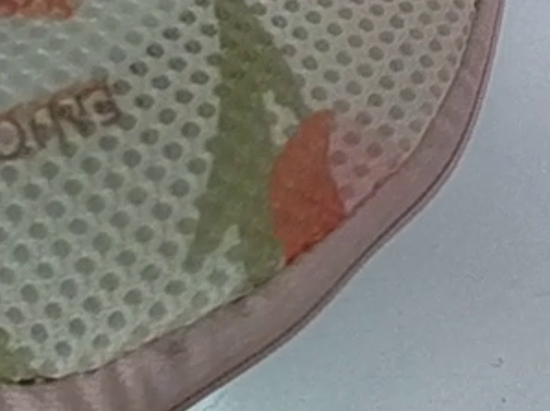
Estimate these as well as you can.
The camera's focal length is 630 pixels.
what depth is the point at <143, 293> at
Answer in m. roughly 0.073 meters
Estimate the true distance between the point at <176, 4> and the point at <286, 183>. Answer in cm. roughly 2.8 centimeters
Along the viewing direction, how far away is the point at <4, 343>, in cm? roughly 7.0 centimeters
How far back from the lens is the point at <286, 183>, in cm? roughly 7.8 centimeters
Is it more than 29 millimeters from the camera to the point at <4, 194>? yes
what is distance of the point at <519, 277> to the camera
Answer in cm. roughly 19.6 centimeters
